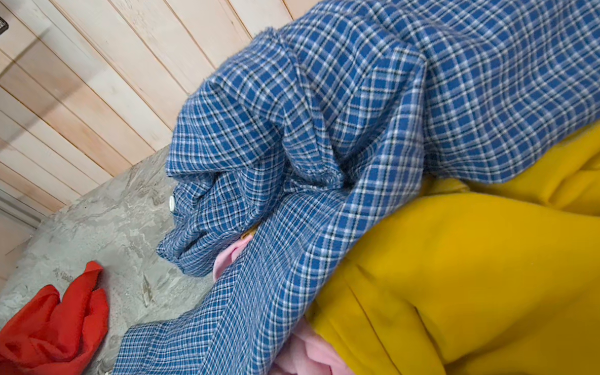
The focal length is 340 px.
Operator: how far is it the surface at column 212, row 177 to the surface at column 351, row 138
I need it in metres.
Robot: Approximately 0.108 m
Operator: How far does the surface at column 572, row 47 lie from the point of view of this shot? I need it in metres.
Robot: Approximately 0.155 m
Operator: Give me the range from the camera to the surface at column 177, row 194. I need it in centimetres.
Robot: Approximately 29.0 cm
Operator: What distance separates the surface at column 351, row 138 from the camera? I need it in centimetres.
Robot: Approximately 15.0 cm
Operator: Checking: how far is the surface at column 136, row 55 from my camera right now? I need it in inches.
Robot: Approximately 20.8 in
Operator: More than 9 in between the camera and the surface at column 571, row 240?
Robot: No
